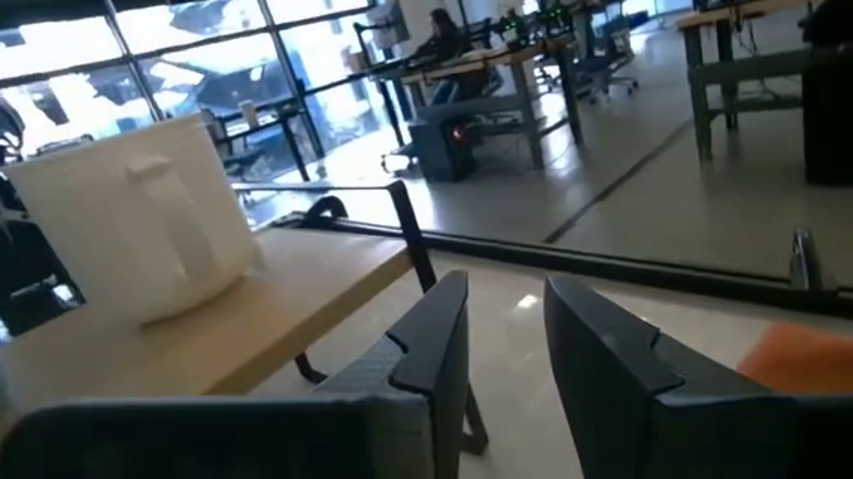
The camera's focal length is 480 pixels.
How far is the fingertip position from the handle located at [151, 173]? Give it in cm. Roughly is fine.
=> 17 cm away.
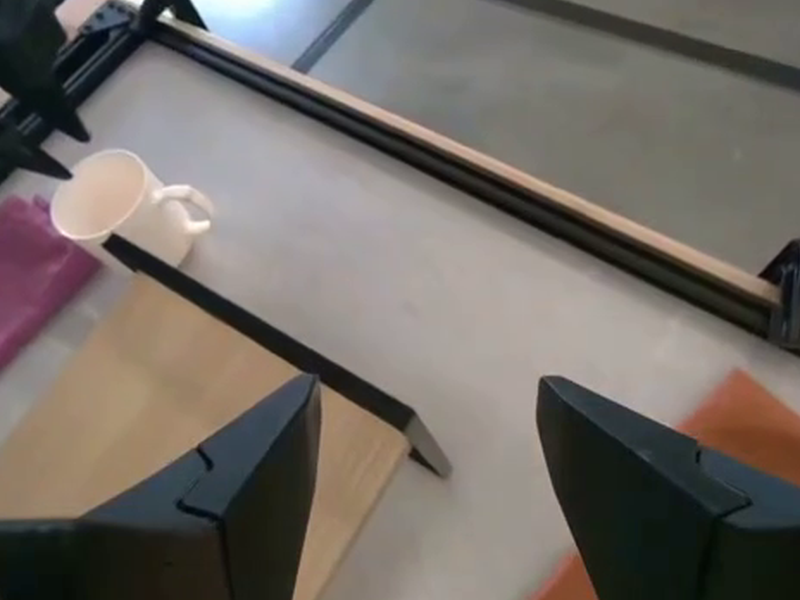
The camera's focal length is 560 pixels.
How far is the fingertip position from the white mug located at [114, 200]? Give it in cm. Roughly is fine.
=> 42 cm away.
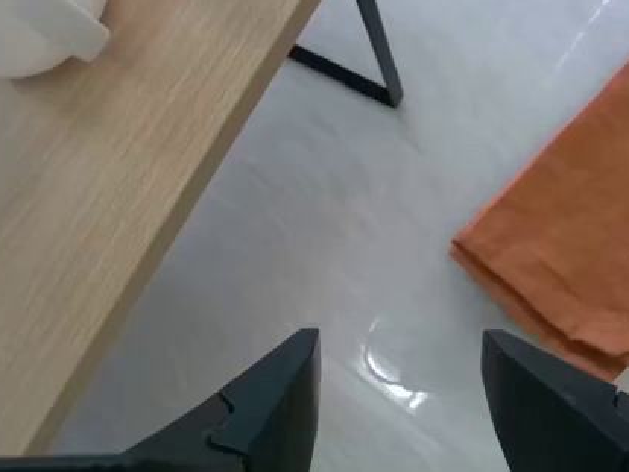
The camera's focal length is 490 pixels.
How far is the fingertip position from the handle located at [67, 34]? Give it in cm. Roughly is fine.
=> 14 cm away.
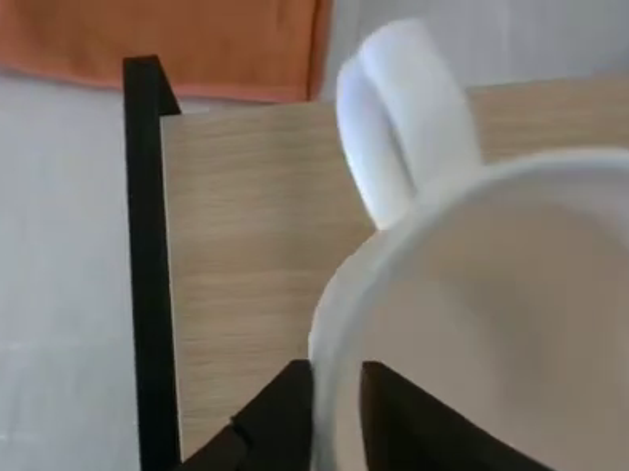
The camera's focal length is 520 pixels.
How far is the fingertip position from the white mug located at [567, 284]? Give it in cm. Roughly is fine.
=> 7 cm away.
